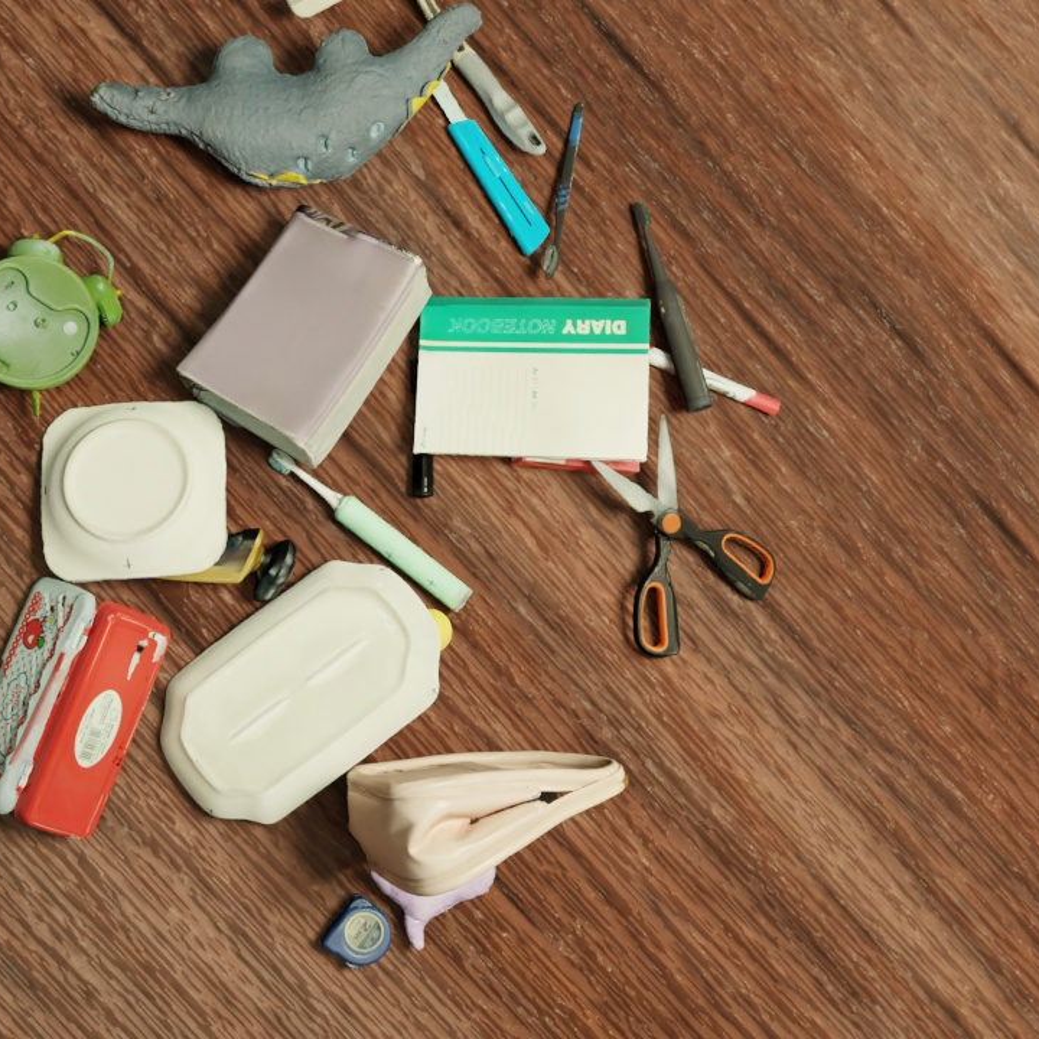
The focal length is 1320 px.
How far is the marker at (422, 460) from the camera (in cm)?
122.4
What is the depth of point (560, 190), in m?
1.250
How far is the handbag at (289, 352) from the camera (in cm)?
117.6
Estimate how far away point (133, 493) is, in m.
1.133
